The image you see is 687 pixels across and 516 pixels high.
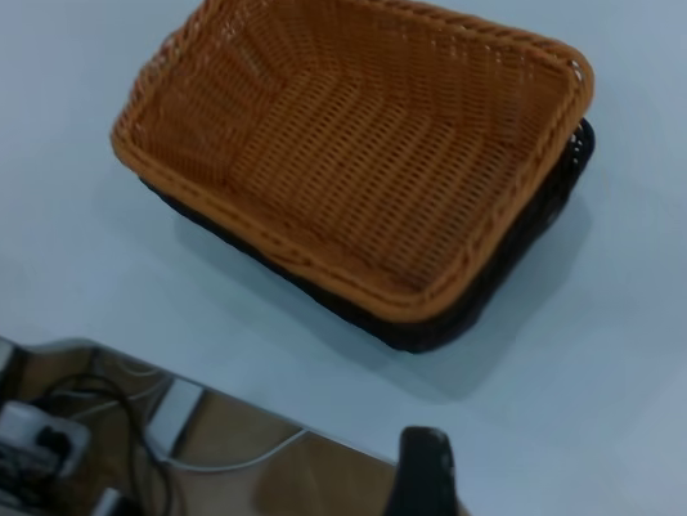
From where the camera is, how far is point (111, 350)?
0.632m

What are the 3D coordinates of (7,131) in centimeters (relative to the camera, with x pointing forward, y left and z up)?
(75.6, 32.1, 12.1)

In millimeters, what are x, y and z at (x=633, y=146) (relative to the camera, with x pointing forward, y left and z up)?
(603, -221, 86)

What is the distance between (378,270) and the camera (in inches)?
21.23

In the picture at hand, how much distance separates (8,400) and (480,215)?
1261 millimetres

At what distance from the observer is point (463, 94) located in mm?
547

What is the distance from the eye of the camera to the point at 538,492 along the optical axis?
0.509 m

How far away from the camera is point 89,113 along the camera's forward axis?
743mm

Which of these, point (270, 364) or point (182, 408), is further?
point (182, 408)

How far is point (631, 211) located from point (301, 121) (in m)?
0.258

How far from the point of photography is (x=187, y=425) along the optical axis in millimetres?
1471

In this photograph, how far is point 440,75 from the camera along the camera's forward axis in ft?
1.795

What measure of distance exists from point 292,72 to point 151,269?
0.200 m

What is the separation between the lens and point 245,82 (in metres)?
0.621

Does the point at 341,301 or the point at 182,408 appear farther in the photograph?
the point at 182,408

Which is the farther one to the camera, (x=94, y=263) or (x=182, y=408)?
(x=182, y=408)

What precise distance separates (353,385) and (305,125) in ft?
0.672

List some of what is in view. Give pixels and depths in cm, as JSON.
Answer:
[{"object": "brown basket", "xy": [366, 146], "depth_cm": 58.9}, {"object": "power strip", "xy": [28, 448], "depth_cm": 142.3}]
